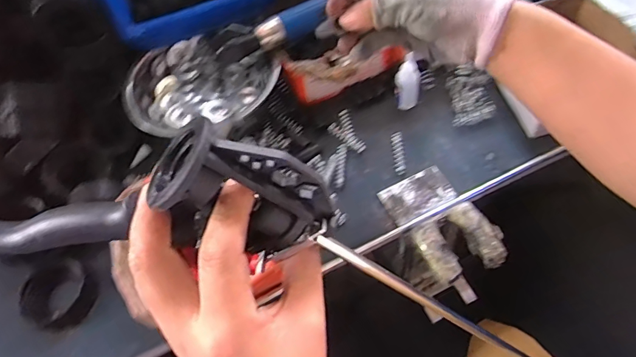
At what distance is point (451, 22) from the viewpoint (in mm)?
310

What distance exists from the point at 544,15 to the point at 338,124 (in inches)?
11.28

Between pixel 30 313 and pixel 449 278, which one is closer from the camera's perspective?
pixel 449 278

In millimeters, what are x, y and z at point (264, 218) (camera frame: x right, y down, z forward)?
(-27, 20, 226)

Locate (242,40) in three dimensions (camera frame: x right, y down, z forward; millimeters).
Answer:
(-88, -163, 507)

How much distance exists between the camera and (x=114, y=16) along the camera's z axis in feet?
1.647

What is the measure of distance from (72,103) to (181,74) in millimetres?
130

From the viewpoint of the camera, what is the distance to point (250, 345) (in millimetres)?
204

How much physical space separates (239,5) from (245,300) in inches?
17.17

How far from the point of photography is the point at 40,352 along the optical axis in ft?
1.498

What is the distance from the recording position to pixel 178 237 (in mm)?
232

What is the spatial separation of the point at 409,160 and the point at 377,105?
0.094m

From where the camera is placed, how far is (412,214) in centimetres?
47.9

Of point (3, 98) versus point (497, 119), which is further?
point (497, 119)

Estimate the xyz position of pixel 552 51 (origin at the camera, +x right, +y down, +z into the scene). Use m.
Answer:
(0.168, -0.091, 0.301)

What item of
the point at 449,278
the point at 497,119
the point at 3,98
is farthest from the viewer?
the point at 497,119

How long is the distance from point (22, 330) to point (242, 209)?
1.288 ft

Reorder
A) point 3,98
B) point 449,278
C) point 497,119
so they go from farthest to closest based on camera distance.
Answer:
point 497,119, point 3,98, point 449,278

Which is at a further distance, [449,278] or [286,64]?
[286,64]

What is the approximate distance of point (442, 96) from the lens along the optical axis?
0.564m

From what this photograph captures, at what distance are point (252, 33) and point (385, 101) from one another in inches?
7.48

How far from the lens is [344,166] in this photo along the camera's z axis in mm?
517

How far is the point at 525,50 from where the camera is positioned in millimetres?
308
